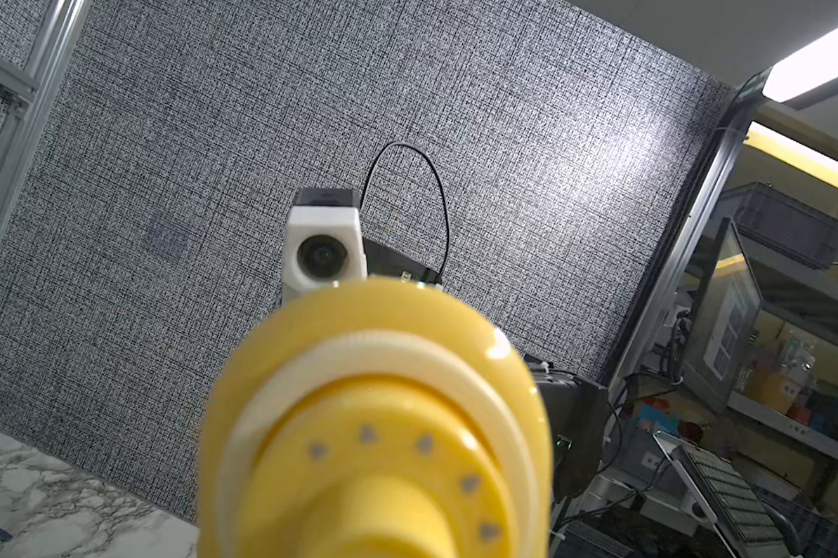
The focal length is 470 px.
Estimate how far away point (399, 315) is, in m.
0.063
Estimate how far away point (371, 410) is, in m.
0.055
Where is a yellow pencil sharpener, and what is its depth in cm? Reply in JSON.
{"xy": [373, 460], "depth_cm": 5.6}
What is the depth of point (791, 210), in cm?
157.5
